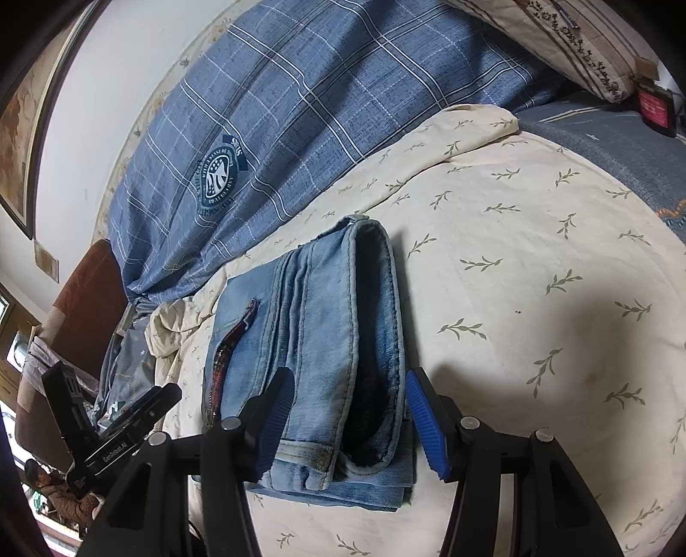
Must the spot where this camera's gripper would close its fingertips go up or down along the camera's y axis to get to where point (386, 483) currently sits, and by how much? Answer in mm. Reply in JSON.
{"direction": "down", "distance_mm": 58}

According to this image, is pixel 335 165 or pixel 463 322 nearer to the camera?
pixel 463 322

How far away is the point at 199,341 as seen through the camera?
0.471 meters

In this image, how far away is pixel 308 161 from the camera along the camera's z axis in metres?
0.378

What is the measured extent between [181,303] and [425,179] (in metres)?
0.611

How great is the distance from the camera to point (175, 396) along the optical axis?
7.38 inches

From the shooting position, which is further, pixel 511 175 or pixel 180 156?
pixel 180 156

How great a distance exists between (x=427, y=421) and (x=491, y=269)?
107 mm

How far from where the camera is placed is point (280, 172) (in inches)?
15.26

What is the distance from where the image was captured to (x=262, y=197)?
0.417 metres

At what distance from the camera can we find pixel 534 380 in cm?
10.5

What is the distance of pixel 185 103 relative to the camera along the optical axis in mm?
342

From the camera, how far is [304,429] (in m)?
0.125

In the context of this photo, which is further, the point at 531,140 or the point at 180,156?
the point at 180,156

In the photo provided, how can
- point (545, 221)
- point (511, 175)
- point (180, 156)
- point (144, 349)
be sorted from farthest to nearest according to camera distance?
1. point (144, 349)
2. point (180, 156)
3. point (511, 175)
4. point (545, 221)

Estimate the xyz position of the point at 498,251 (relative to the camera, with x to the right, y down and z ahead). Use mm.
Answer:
(98, -33, 150)

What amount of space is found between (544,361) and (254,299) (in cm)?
20.9

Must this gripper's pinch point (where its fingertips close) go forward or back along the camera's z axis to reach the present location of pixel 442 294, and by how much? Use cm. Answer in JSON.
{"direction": "forward", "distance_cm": 3.0}

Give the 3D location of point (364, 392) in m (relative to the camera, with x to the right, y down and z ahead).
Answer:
(0.009, 0.050, 0.142)

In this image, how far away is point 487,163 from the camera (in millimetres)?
197

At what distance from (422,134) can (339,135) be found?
143 mm

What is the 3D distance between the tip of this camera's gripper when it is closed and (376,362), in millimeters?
27

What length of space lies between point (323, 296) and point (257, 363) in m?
0.067

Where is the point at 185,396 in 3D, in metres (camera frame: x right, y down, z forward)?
(-0.285, 0.165, 0.377)

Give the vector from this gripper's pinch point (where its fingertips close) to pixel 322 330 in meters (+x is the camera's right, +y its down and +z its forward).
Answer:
(-0.017, -0.019, 0.032)

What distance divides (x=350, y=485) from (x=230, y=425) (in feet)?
0.311

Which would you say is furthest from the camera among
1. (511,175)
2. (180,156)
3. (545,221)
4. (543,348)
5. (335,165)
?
(180,156)
